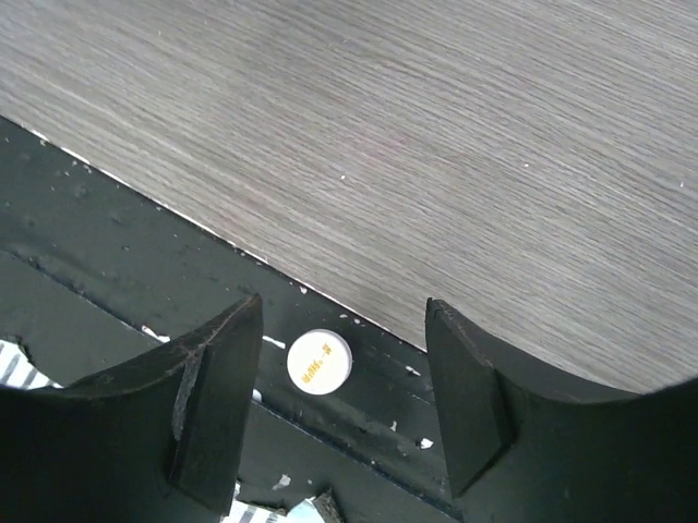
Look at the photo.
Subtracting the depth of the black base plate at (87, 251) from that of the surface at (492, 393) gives -139 millimeters.
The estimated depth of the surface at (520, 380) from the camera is 80 millimeters.
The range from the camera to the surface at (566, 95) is 218 millimeters.
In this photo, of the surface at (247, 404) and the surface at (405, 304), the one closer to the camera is the surface at (247, 404).
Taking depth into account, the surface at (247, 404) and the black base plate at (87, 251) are 145 millimeters apart.
